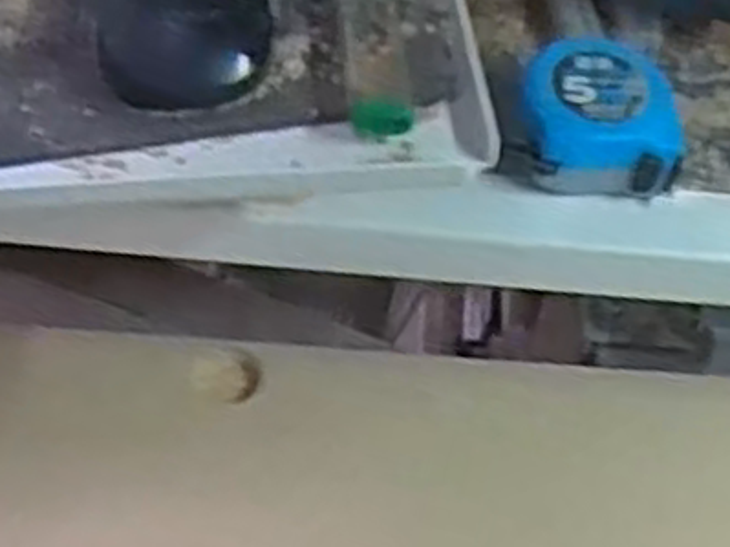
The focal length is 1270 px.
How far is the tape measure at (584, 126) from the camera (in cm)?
55.4
